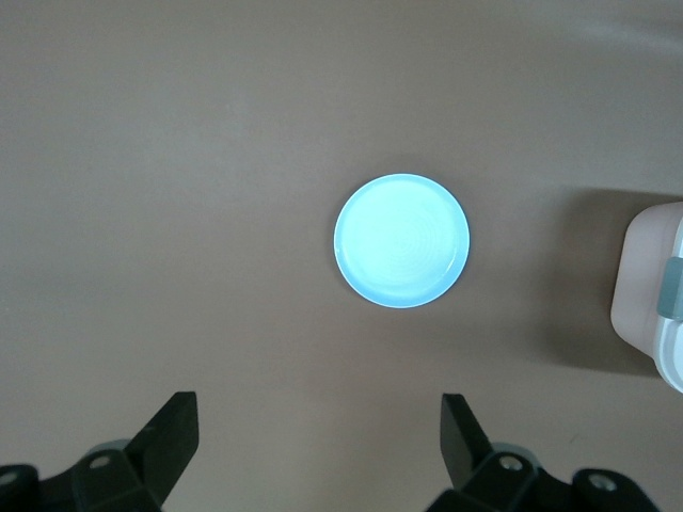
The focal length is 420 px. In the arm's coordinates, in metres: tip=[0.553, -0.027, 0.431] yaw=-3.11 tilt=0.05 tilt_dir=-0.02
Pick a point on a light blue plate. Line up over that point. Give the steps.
Light blue plate: at (401, 232)
Spot straight below the gripper: (351, 278)
Error right in the picture ≈ 0.071 m
Error up in the picture ≈ 0.065 m
Picture right, in the arm's axes = (cos(yaw), sin(yaw)) = (cos(-3.11), sin(-3.11)) = (-1.000, -0.032)
Picture up, in the arm's axes = (-sin(yaw), cos(yaw)) = (0.032, -1.000)
Move = error right × picture right + error up × picture up = 0.071 × (-1.000, -0.032) + 0.065 × (0.032, -1.000) = (-0.069, -0.067) m
Goal = tip + move = (0.553, -0.027) + (-0.069, -0.067) = (0.484, -0.094) m
Length of the move = √((-0.069)² + (-0.067)²) = 0.096 m
Lined up before the move (within 0.02 m)? 0.096 ≥ 0.02, so no
